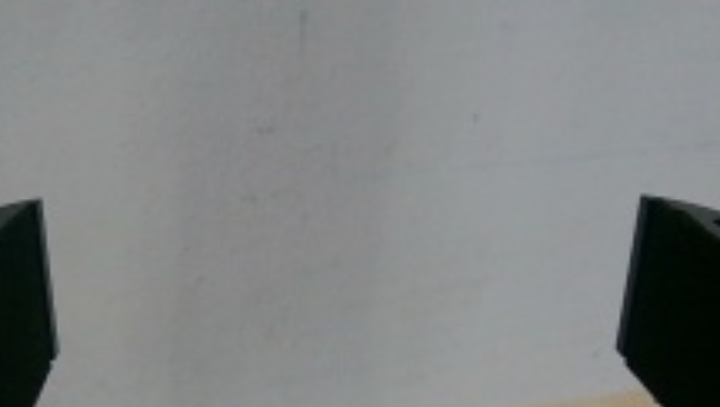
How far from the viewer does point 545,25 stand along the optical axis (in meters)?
0.309

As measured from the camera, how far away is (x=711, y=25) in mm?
339

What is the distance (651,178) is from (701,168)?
0.089 feet

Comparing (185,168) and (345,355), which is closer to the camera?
(185,168)

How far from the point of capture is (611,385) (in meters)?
0.382

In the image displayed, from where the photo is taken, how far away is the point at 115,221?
0.267m

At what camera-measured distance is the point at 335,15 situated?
0.276 metres

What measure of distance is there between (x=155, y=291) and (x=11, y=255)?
20.2cm

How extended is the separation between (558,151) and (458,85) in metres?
0.059

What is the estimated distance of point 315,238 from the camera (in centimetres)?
30.0

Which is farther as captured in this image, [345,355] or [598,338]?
[598,338]

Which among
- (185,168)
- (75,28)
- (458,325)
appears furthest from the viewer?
(458,325)

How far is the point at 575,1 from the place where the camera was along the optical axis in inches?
12.26

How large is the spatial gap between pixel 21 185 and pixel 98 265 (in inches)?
1.67

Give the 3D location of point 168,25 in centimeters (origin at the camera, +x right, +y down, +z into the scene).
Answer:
(-6.9, -6.4, 25.3)

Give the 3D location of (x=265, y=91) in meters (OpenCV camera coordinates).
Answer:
(-0.037, -0.043, 0.274)

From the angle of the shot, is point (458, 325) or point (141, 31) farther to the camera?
point (458, 325)

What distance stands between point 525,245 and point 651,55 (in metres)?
0.098

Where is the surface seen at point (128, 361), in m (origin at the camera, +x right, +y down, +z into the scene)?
(-0.094, 0.064, 0.285)

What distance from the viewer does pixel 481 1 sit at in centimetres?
29.6

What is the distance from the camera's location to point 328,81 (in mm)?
282

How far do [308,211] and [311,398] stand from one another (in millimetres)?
87

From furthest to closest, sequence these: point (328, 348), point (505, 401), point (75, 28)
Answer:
point (505, 401)
point (328, 348)
point (75, 28)
